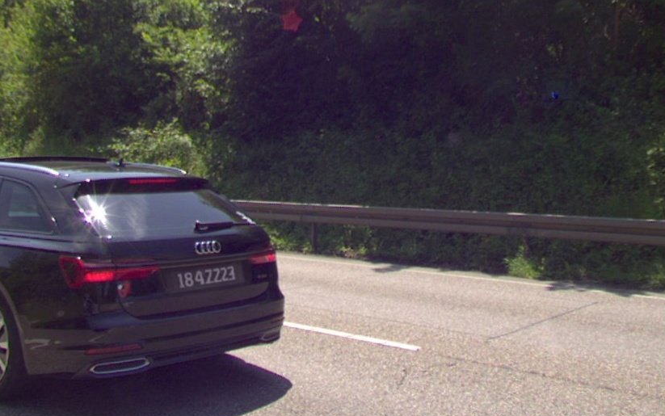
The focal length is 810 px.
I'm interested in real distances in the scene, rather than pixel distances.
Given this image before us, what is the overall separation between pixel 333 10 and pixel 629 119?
25.9 feet

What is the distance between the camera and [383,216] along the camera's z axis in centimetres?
1287

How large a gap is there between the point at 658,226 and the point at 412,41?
9.10 meters

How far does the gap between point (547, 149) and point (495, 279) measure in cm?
390

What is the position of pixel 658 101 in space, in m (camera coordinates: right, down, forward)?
(5.30, -1.71, 13.30)

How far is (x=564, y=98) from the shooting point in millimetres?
14032

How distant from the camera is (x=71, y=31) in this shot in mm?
23930

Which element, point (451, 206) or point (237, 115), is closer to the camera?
point (451, 206)

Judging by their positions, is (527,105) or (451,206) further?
(527,105)

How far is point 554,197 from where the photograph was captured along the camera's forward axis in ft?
42.5

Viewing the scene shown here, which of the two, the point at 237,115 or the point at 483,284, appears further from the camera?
the point at 237,115

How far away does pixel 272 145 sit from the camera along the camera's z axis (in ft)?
62.8

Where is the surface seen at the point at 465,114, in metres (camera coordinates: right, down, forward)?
(2.67, -1.85, 16.24)

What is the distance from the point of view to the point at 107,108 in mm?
24020

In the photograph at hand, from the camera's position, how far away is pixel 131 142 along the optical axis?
854 inches

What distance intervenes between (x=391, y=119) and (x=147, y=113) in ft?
26.8

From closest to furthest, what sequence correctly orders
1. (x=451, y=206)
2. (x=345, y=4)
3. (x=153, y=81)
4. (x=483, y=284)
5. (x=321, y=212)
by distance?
1. (x=483, y=284)
2. (x=451, y=206)
3. (x=345, y=4)
4. (x=321, y=212)
5. (x=153, y=81)

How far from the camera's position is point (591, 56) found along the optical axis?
47.6 ft

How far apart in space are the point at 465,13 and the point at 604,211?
4.34 meters

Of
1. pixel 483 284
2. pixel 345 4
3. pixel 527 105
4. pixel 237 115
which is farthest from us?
pixel 237 115

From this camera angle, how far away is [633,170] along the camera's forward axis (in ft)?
41.3

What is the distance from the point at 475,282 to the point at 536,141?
4.26 m

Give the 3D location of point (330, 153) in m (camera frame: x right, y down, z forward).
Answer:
(-0.04, -1.12, 17.05)
